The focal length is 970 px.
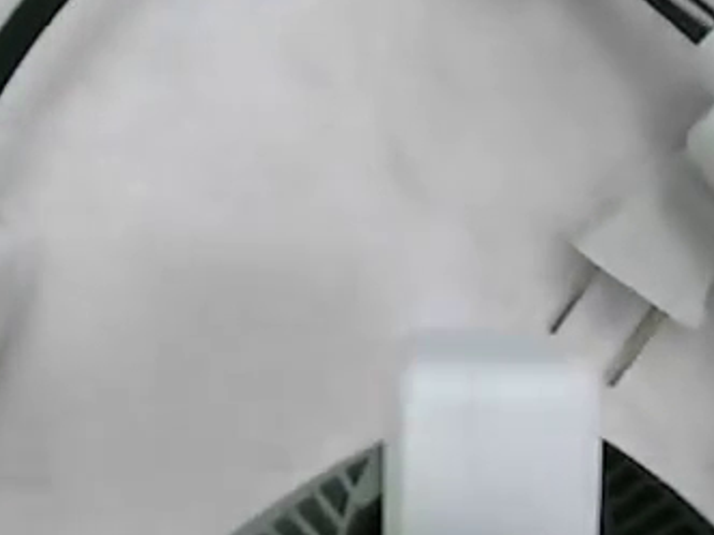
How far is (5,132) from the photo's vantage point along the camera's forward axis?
0.577 feet

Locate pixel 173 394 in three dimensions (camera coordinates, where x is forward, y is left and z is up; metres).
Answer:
(0.183, 0.033, -0.023)

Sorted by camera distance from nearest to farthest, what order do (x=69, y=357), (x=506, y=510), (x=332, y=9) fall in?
(x=506, y=510) < (x=332, y=9) < (x=69, y=357)

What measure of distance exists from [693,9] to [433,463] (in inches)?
3.32

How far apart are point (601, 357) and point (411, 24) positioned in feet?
0.216

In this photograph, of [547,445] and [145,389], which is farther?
[145,389]

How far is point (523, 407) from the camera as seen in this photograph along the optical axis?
4.15 inches

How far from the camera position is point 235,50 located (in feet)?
0.548

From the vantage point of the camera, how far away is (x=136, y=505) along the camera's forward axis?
0.619 feet

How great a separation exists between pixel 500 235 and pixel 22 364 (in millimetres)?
90

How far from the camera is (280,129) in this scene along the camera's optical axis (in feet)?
0.554

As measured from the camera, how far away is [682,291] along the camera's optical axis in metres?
0.155

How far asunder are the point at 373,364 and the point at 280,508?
65 mm

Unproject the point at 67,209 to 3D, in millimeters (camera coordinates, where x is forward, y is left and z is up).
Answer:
(177, 50, 10)

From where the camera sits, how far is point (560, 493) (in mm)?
104

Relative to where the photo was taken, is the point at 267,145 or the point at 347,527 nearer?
the point at 347,527

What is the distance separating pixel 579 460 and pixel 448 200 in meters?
0.071

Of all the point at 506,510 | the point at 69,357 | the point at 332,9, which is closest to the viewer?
the point at 506,510

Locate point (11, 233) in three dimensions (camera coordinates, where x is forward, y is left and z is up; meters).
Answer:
(0.179, 0.060, 0.006)

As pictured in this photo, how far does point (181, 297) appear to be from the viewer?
17.8cm

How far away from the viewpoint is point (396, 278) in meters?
0.171

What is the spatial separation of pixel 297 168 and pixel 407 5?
0.033m
